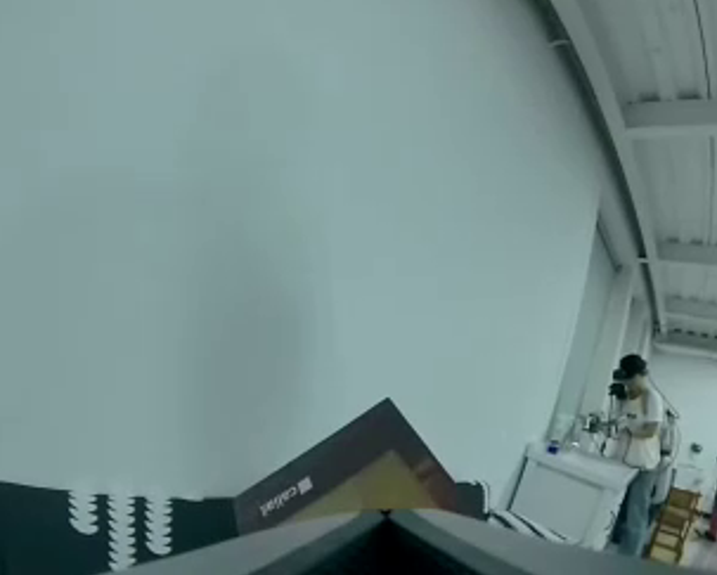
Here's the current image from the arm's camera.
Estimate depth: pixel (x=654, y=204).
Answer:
245.8 cm
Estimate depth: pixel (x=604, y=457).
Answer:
180.2 cm
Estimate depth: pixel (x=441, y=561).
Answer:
7.2 cm
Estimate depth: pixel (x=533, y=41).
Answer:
137.4 cm
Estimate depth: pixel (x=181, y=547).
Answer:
49.6 cm
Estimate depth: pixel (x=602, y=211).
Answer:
241.5 cm
